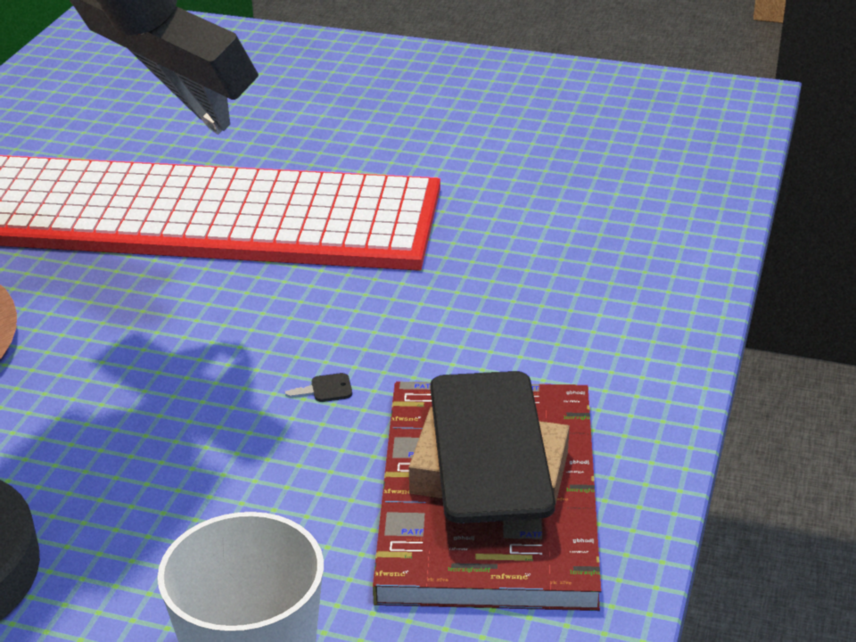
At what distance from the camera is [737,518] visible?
188.8 cm

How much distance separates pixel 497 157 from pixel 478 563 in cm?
53.5

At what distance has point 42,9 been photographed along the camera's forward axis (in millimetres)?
2397

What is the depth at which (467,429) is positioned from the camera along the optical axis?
3.164ft

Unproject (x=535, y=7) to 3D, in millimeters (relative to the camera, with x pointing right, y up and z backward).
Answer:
(229, 669, -3179)

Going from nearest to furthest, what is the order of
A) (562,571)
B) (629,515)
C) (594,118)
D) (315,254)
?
(562,571)
(629,515)
(315,254)
(594,118)

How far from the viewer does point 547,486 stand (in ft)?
3.014

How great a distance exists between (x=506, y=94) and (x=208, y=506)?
628 millimetres

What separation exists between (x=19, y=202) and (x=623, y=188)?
522mm

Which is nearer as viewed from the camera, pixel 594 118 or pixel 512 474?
pixel 512 474

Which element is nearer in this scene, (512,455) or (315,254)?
(512,455)

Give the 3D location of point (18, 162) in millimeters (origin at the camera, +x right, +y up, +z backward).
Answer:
(-364, 141, -1325)

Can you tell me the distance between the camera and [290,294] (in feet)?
3.871

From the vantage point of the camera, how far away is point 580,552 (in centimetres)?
91.7

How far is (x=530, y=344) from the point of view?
3.679 feet

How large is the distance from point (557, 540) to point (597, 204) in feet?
1.429

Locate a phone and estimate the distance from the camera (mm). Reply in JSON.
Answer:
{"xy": [490, 448], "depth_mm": 949}

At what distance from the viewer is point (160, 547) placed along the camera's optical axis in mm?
950
